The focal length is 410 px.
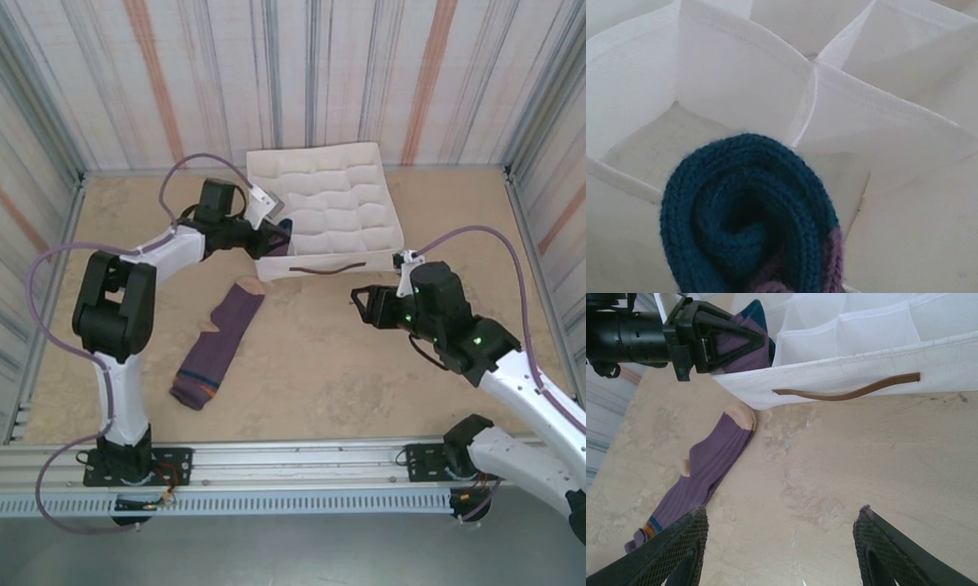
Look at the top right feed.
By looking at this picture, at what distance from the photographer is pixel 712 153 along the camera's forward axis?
0.229 feet

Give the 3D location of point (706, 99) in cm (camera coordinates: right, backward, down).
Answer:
(-4.0, -21.4, -2.5)

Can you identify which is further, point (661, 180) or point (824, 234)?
point (661, 180)

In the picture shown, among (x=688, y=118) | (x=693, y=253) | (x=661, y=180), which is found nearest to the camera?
(x=693, y=253)

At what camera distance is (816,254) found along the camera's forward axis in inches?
2.61

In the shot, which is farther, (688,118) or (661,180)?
(688,118)

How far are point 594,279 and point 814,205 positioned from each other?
0.467 ft

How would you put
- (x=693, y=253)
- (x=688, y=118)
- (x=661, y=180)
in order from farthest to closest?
(x=688, y=118) > (x=661, y=180) > (x=693, y=253)

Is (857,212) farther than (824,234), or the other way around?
(857,212)

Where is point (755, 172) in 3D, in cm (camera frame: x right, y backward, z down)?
(-0.5, -7.1, 0.5)

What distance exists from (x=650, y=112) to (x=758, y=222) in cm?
15.6

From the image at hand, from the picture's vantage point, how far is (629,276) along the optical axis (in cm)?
17.5

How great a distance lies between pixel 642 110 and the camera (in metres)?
0.204

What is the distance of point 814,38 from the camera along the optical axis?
0.247 metres

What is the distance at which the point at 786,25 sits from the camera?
24.6 centimetres

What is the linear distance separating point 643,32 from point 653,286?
0.108 meters

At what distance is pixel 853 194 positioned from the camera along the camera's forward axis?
22.5 centimetres

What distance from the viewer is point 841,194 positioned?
22.4cm

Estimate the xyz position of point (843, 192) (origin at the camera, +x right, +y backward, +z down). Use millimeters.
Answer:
(33, -224, 25)

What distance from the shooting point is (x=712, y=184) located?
70mm

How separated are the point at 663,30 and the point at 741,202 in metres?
0.123
